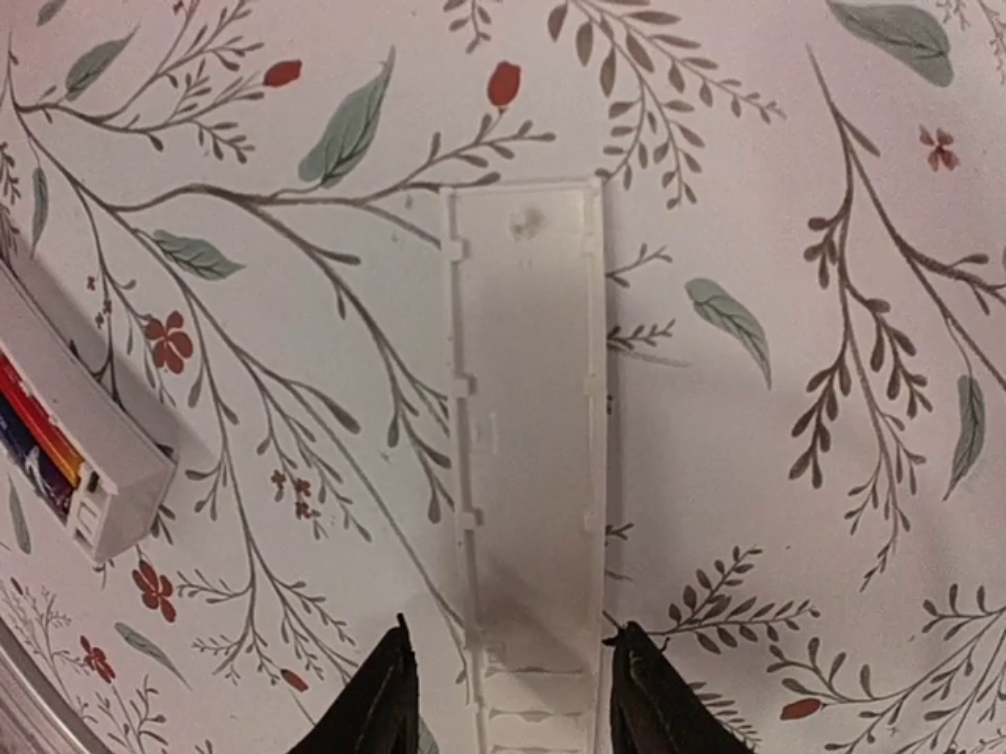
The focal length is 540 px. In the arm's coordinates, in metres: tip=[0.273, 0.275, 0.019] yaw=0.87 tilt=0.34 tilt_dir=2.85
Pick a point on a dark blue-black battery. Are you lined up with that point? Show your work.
Dark blue-black battery: at (51, 472)
Spot straight below the gripper: (520, 611)
Offset right in the image ≈ -0.109 m
Offset up in the image ≈ 0.032 m
Image right, in the arm's axes = (cos(yaw), sin(yaw)) = (cos(0.87), sin(0.87)) = (0.645, 0.764)
Image up, in the arm's axes = (-sin(yaw), cos(yaw)) = (-0.764, 0.645)
Move = offset right × image right + offset up × image up = -0.109 × (0.645, 0.764) + 0.032 × (-0.764, 0.645) = (-0.095, -0.063) m
Target = tip + move = (0.273, 0.275) + (-0.095, -0.063) = (0.178, 0.212) m
Length of the move = √((-0.095)² + (-0.063)²) = 0.114 m
Lined up (within 0.02 m)? 0.114 ≥ 0.02, so no
